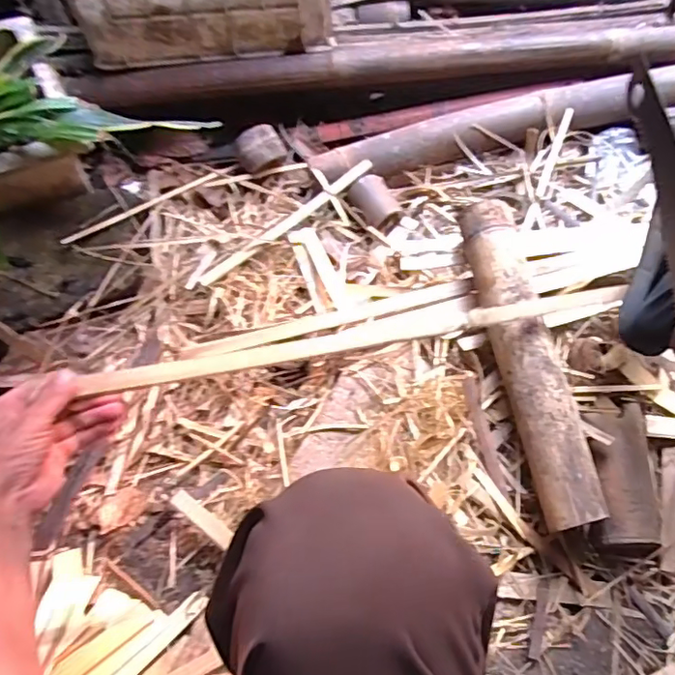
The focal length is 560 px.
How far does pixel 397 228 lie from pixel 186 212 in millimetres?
362

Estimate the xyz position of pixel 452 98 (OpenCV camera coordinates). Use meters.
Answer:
(0.219, -0.436, 1.073)

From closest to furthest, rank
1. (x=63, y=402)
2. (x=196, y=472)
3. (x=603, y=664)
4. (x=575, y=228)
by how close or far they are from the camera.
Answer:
(x=63, y=402), (x=603, y=664), (x=196, y=472), (x=575, y=228)

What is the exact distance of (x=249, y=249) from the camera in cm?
95.6

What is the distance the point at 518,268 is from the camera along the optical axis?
28.15 inches

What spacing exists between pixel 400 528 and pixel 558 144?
3.086ft

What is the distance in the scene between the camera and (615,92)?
3.241 feet

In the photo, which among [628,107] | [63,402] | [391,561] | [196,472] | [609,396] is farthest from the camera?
[628,107]

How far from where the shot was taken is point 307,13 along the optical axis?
39.68 inches

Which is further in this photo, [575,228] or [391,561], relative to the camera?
[575,228]

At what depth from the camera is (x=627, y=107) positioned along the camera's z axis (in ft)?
3.230

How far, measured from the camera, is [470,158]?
3.330 feet

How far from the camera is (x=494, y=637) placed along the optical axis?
0.634 metres

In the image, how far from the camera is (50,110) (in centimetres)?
87.0

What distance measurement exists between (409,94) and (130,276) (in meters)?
0.588

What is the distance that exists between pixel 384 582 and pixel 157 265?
83.7 centimetres

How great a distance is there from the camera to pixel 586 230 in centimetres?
88.2

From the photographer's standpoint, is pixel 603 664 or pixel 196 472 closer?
pixel 603 664

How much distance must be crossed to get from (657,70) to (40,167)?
1034 mm

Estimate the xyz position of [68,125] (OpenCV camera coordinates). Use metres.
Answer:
(-0.354, -0.279, 0.871)

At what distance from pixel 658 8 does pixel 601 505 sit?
1011 millimetres

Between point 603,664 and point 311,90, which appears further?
point 311,90

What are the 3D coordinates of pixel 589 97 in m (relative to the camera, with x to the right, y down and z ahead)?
(0.446, -0.418, 0.979)
